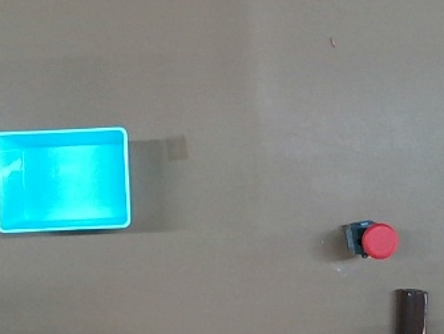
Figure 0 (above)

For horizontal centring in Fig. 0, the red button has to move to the left.
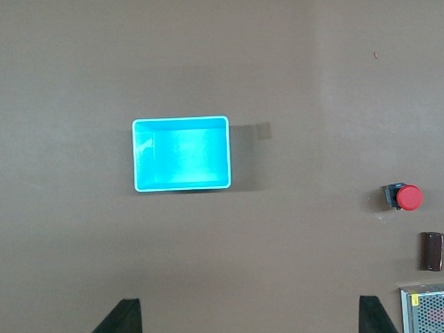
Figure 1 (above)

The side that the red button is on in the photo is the right.
